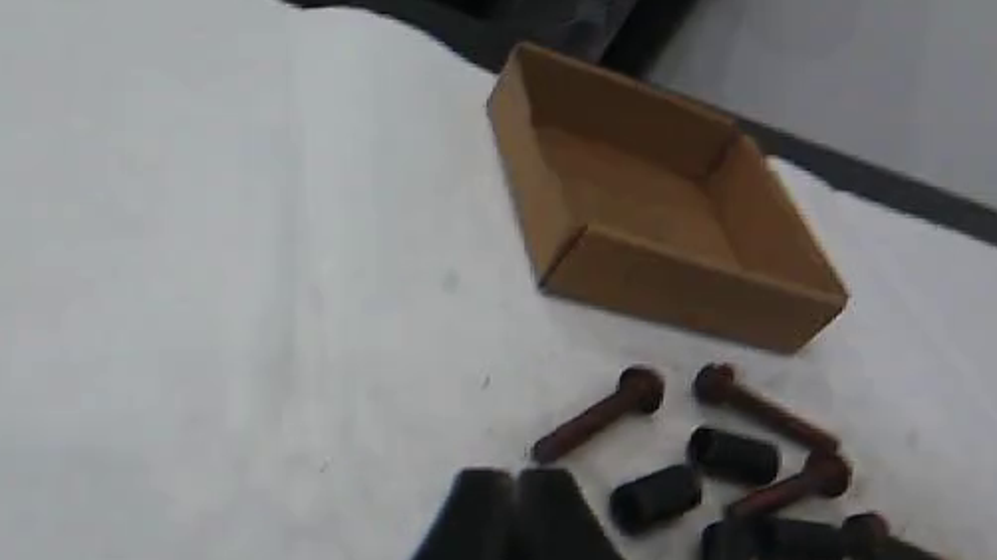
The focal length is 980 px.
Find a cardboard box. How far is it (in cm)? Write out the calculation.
Location: (658, 215)
Edge pixels: (503, 156), (830, 268)
Span in the image = sqrt((830 - 503)^2 + (268 - 156)^2) = 346 px
Real span: about 17.4 cm
Depth = focal length * real span / span in the image = 980 * 17.4 / 346 = 49.3 cm
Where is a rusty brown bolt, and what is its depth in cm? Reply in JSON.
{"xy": [640, 388], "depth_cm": 38.6}
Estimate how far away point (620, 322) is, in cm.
43.7
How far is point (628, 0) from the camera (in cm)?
158.7
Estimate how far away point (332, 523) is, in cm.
28.5
